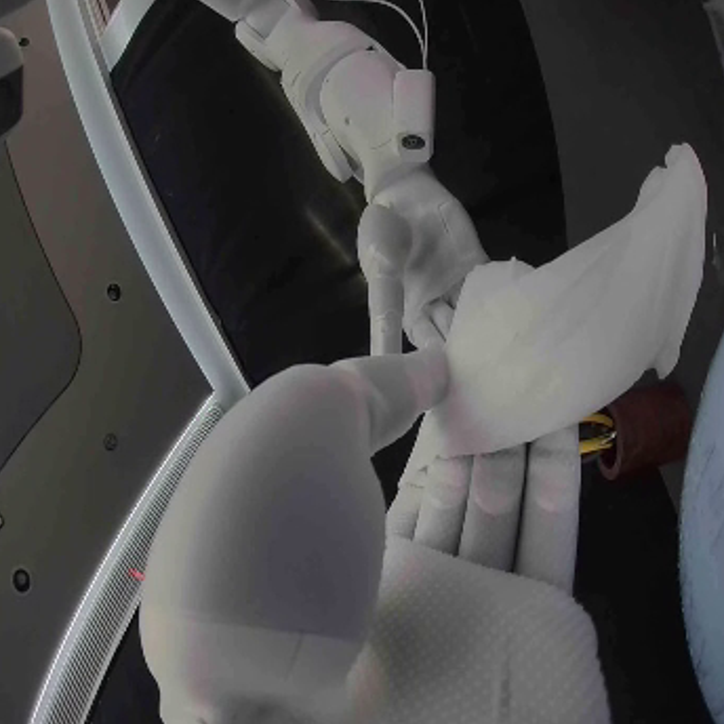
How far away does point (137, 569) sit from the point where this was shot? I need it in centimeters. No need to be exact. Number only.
92
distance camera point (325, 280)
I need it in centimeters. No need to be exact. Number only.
128
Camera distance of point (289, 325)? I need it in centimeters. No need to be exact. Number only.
143
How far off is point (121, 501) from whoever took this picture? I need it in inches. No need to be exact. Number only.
36
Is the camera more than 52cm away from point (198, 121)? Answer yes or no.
Yes
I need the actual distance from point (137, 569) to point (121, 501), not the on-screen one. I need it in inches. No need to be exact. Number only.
11
